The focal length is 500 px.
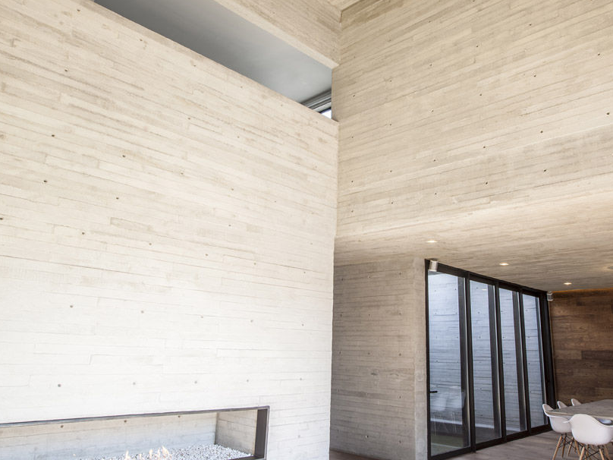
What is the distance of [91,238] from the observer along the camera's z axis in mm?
3883

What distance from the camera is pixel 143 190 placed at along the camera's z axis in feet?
13.8

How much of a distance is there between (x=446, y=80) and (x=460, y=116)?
0.50m

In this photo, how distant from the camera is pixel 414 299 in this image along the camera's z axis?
6.63 metres

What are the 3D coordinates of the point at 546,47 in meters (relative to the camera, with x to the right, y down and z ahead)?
(2.22, -1.69, 4.52)

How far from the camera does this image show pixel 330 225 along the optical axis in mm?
5685

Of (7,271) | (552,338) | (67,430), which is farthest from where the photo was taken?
(552,338)

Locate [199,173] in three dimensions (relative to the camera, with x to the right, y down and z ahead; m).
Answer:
(-0.96, -0.51, 4.60)

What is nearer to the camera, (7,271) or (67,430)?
(7,271)

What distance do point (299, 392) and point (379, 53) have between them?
13.1 ft

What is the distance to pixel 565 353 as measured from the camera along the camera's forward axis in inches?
389

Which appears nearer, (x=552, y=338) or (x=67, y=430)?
(x=67, y=430)

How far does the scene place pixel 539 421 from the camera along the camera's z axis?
917 centimetres

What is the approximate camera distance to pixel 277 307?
5006 millimetres

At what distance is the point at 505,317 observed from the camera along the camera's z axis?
865 cm

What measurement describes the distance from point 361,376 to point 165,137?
428cm

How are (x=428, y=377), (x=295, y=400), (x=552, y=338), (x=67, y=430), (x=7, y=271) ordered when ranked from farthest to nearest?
(x=552, y=338), (x=428, y=377), (x=295, y=400), (x=67, y=430), (x=7, y=271)

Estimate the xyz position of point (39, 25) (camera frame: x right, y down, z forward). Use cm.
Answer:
(-202, -155, 391)

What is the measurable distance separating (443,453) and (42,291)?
213 inches

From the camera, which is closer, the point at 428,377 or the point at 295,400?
the point at 295,400

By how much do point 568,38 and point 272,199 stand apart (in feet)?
10.3

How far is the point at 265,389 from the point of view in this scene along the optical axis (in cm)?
477

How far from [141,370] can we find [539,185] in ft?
11.9
